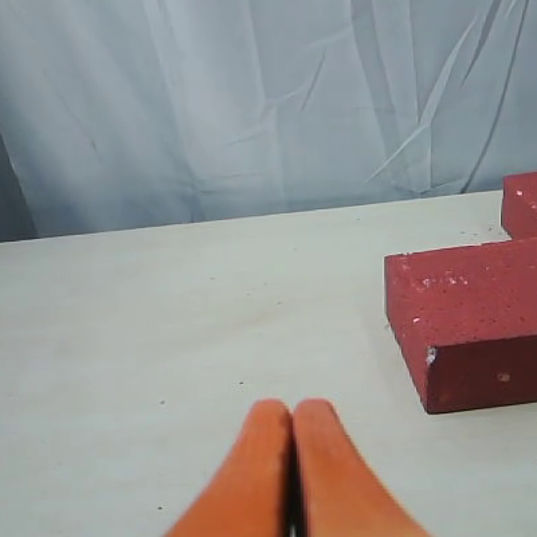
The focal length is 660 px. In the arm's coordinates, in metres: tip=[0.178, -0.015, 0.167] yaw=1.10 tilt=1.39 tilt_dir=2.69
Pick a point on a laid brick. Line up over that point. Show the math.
Laid brick: pixel (525, 320)
Where the gripper would land: below the image
Error right in the image ~ 0.131 m
Error up in the image ~ 0.236 m
Image right, in the arm's axes = (cos(yaw), sin(yaw)) = (cos(1.10), sin(1.10)) = (0.454, 0.891)
Image up, in the arm's axes = (-sin(yaw), cos(yaw)) = (-0.891, 0.454)
Move = error right * image right + error up * image up = 0.131 * (0.454, 0.891) + 0.236 * (-0.891, 0.454) = (-0.151, 0.224) m
Goal = tip + move = (0.178, -0.015) + (-0.151, 0.224) = (0.027, 0.209) m
Distance to move = sqrt((-0.151)**2 + 0.224**2) = 0.270 m
Lined up before the move (within 0.02 m)? 0.270 >= 0.02, so no
